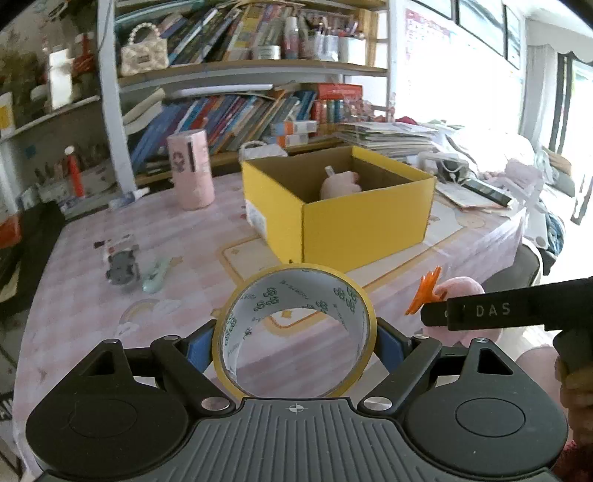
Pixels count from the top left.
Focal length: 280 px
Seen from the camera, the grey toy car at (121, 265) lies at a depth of 0.33 m.
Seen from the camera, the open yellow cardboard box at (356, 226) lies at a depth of 0.34 m.
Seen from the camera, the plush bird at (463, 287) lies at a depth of 0.19 m.
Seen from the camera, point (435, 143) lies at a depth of 0.81 m.
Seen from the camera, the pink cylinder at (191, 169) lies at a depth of 0.51 m.
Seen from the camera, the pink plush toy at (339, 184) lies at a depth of 0.48 m.
